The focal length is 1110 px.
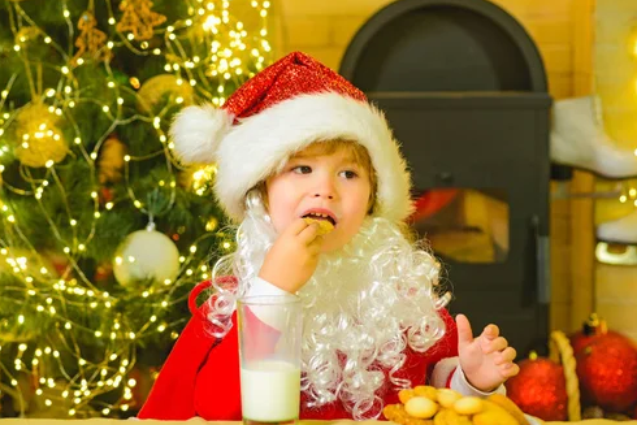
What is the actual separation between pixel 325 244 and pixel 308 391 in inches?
7.9

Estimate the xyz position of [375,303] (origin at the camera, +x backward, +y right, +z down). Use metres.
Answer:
(-1.58, 0.08, 0.13)

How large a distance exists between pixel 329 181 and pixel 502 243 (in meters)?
1.69

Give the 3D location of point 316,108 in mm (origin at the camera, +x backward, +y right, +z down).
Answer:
(-1531, -3, -143)

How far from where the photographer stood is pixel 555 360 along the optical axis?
3031 mm

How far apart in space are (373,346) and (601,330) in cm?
151

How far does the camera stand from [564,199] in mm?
3398

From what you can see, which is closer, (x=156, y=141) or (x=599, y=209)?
(x=156, y=141)

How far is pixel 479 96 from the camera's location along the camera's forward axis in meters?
2.94

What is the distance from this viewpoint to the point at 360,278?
1597mm

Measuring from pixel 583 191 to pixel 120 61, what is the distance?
160 cm

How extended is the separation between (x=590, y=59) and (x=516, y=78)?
248 mm

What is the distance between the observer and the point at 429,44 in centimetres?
329

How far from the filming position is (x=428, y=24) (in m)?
3.29

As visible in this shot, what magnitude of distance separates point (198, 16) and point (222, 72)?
146 mm

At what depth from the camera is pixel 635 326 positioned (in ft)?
11.0

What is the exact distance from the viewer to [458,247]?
3177 mm

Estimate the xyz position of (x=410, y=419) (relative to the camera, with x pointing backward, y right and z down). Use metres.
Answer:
(-1.06, 0.09, 0.20)

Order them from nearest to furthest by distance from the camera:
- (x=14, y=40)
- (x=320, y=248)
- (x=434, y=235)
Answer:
(x=320, y=248), (x=14, y=40), (x=434, y=235)

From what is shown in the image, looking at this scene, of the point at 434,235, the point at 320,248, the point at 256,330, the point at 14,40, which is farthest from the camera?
the point at 434,235

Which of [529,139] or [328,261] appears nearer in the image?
[328,261]

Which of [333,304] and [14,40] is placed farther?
[14,40]

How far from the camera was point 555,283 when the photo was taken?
3.67 meters
